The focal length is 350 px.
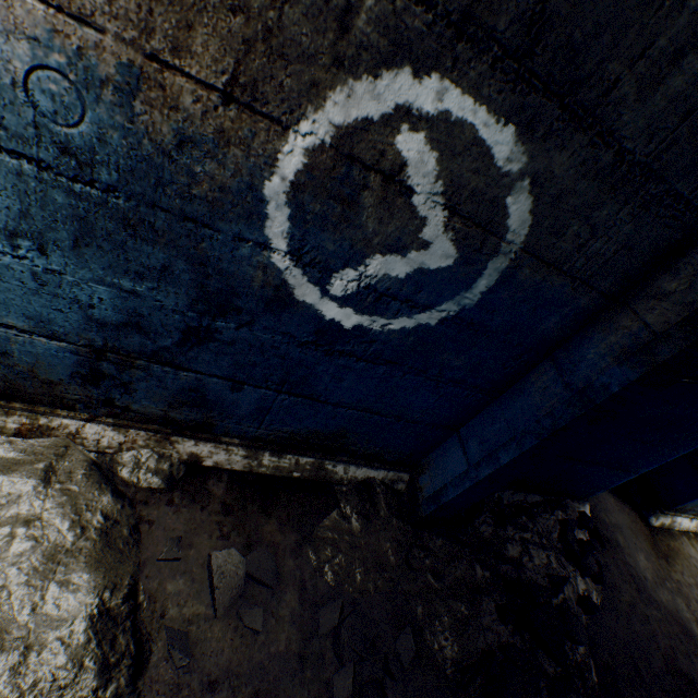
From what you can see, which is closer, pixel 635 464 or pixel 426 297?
pixel 426 297

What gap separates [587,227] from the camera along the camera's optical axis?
112 cm

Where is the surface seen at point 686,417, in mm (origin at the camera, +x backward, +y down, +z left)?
(-2049, 400, -1982)

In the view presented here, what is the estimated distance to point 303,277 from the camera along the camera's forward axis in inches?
45.6

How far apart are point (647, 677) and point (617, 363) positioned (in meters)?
2.35

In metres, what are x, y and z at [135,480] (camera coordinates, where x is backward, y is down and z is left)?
(-1.61, 0.61, 0.98)

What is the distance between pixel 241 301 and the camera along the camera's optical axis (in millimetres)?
1205

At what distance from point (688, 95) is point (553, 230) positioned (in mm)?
405

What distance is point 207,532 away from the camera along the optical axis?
1.61m

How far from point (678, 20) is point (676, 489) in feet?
12.9

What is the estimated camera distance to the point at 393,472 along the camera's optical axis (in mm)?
2170

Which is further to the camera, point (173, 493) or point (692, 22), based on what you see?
point (173, 493)

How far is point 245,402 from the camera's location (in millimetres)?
1600

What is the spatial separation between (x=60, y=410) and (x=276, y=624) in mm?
1313

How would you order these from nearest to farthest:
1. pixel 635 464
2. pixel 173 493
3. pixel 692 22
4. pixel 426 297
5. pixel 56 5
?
1. pixel 56 5
2. pixel 692 22
3. pixel 426 297
4. pixel 173 493
5. pixel 635 464

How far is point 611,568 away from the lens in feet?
8.75

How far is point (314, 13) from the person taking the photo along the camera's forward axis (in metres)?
0.72

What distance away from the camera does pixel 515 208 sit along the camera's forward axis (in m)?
1.05

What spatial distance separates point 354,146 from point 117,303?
0.91m

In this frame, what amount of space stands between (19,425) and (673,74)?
2484mm

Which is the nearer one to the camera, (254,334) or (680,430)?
(254,334)

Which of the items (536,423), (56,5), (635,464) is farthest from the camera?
(635,464)

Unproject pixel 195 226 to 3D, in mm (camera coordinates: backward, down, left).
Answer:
(-1008, -354, 442)
